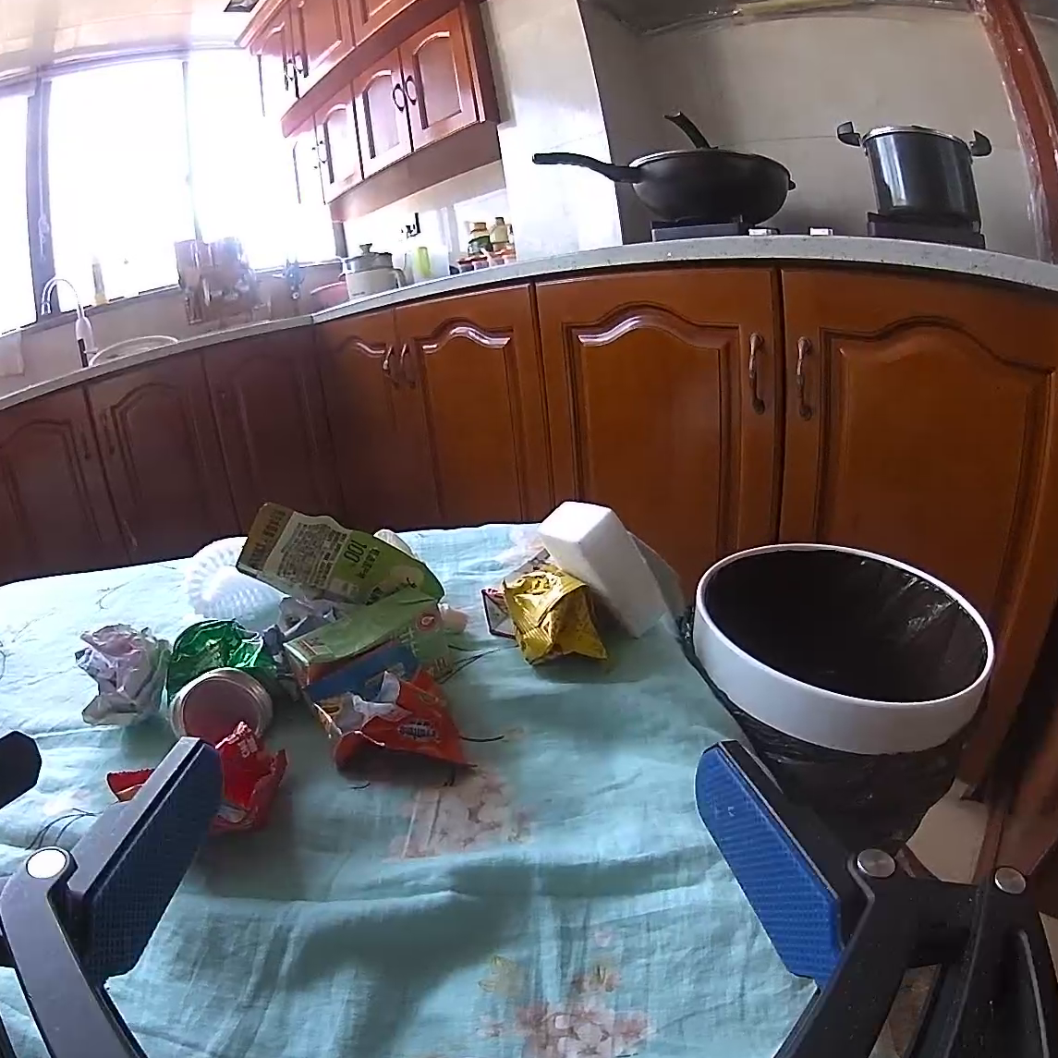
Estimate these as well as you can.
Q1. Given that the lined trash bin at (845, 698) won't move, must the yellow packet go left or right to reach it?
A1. right

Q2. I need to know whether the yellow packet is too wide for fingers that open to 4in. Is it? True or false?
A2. false

